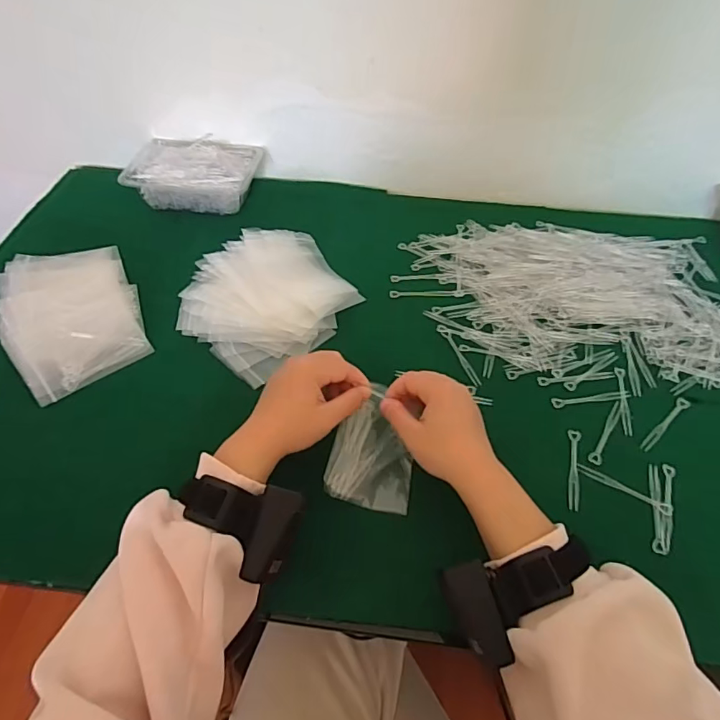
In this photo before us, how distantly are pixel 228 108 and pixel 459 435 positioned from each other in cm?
58.6

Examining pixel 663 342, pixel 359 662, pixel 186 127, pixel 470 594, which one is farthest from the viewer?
pixel 186 127

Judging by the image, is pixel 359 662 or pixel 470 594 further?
pixel 359 662

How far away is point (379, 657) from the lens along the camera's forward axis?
0.54 m

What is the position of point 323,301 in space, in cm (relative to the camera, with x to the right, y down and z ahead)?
(-4.3, -6.8, 59.3)

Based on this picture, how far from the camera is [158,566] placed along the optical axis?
350mm

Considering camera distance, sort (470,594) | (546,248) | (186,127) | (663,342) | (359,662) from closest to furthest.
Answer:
1. (470,594)
2. (359,662)
3. (663,342)
4. (546,248)
5. (186,127)

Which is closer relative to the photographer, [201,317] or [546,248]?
[201,317]

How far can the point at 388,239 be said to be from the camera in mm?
702

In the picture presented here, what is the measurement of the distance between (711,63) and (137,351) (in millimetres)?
808

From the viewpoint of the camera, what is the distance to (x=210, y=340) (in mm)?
565

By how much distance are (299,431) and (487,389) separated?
0.22 meters

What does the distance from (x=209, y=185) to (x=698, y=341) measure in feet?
2.10

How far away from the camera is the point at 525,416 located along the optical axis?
0.52 m

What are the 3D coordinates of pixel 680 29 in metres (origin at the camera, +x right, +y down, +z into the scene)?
(0.400, -0.413, 0.636)

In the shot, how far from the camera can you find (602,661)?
0.33m

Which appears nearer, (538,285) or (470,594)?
(470,594)

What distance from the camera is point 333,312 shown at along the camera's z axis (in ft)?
1.97

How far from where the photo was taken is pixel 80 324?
1.804 feet

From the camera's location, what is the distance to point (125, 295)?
0.58 m

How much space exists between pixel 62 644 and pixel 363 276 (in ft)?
1.56

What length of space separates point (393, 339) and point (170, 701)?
393 millimetres

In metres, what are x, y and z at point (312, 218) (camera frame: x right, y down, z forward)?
(-0.068, -0.203, 0.729)
